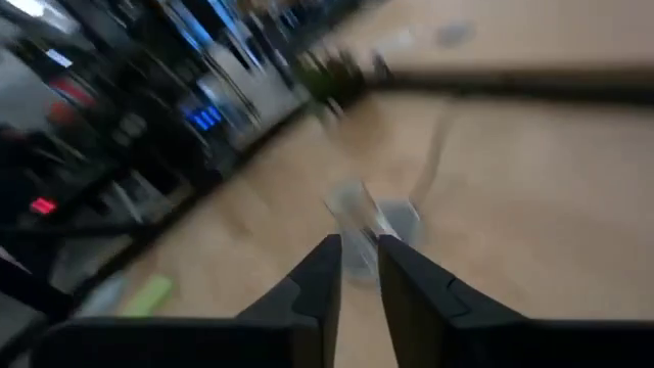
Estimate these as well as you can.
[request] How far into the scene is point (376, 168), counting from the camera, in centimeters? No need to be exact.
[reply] 44 cm
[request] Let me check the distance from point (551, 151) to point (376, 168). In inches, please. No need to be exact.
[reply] 8 in
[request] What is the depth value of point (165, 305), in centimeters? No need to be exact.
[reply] 49 cm
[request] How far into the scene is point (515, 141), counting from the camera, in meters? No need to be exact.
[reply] 0.34 m
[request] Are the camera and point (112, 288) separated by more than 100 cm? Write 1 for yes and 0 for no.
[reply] 0
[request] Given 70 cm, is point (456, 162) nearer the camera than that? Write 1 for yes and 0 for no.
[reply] 1
